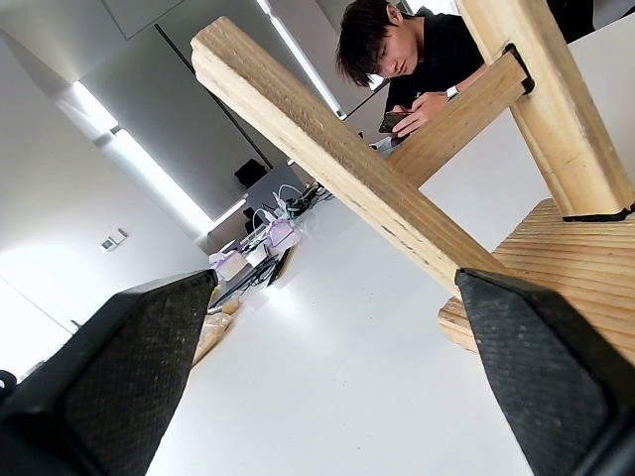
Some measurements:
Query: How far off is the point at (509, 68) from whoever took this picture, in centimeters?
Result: About 16.8 cm
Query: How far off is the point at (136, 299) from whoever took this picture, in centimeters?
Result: About 6.5 cm
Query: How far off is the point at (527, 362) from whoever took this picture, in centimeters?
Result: About 6.4 cm
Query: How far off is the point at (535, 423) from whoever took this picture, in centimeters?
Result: About 6.2 cm
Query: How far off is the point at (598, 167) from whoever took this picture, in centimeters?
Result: About 17.1 cm
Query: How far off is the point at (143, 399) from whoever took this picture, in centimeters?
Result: About 6.3 cm
